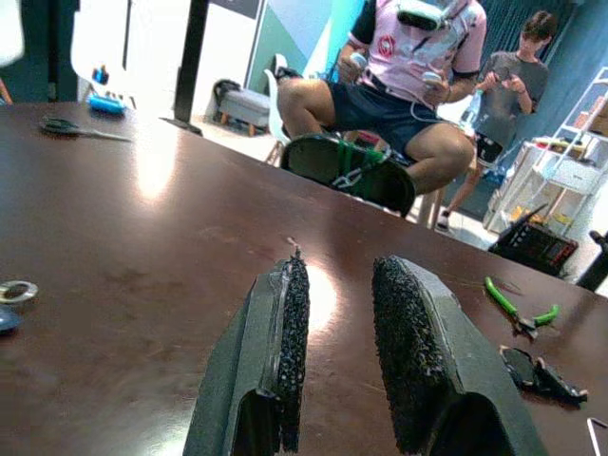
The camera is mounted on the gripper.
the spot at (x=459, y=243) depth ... 70 cm
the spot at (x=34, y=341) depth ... 27 cm
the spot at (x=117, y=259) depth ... 38 cm
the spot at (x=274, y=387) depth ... 7 cm
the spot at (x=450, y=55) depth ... 134 cm
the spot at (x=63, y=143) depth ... 60 cm
